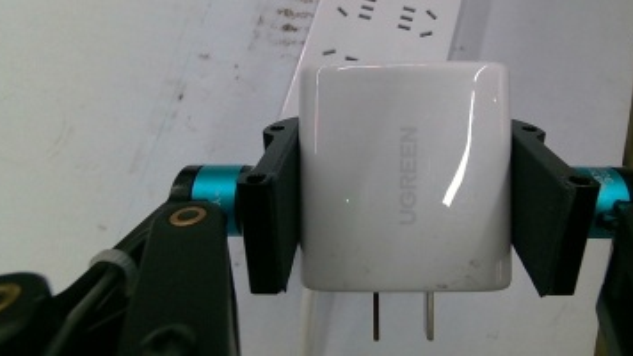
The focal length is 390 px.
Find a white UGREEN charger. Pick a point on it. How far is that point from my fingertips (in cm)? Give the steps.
Where the fingertips would meet: at (397, 168), depth ≈ 11.4 cm
White UGREEN charger: at (404, 123), depth ≈ 7.6 cm
Forward = object depth − fingertip depth = 7.6 − 11.4 = -3.8 cm
Right of the fingertips ≈ -0.2 cm
Down from the fingertips ≈ -1.1 cm
Distance = √(forward² + right² + down²) = √((-3.8)² + (-0.2)² + (-1.1)²) = 4.0 cm
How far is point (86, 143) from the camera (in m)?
0.249
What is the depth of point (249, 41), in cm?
26.5
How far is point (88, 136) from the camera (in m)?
0.250
